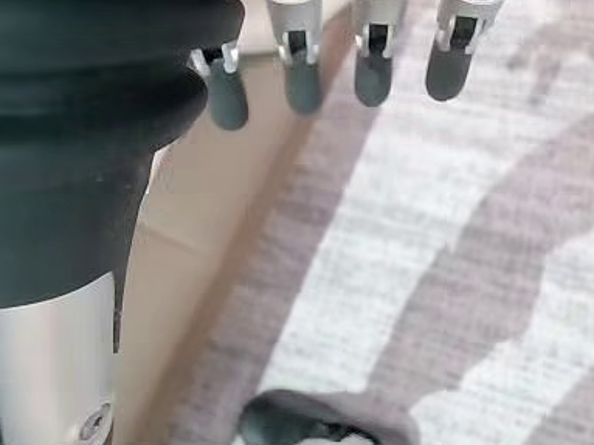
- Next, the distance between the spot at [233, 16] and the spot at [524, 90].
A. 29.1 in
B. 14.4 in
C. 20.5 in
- A
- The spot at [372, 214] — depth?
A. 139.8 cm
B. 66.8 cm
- B
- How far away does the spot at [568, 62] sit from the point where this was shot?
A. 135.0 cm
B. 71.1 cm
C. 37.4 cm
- B
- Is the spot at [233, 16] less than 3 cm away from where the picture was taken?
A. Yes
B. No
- B
